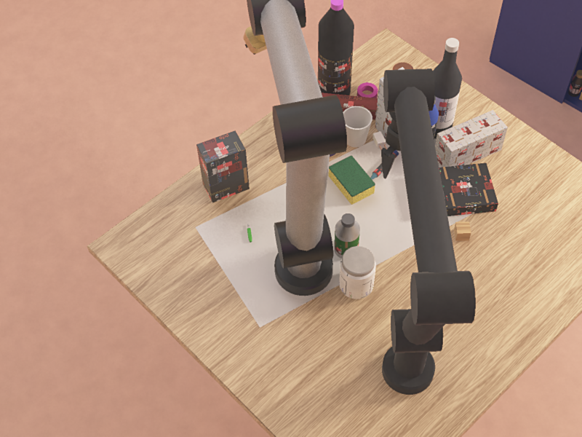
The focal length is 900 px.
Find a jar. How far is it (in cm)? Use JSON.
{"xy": [357, 272], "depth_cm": 194.6}
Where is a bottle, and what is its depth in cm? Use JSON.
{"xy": [335, 50], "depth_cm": 221.1}
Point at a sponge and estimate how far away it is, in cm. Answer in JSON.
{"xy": [351, 180], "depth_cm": 217.7}
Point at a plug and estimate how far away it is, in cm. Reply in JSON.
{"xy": [379, 140], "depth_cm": 226.8}
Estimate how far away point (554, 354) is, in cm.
284.3
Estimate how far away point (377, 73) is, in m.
2.42
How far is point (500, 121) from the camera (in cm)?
220.7
